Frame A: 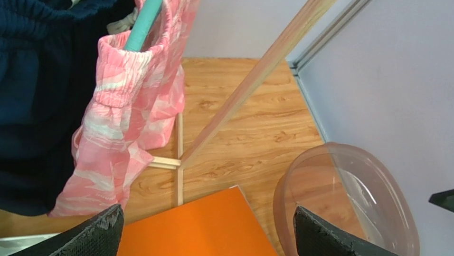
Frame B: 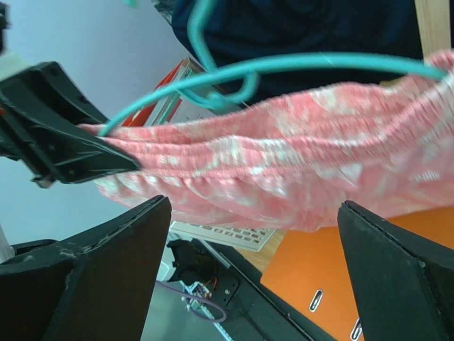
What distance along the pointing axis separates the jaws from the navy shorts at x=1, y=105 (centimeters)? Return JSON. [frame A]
{"estimate_cm": 10.2}
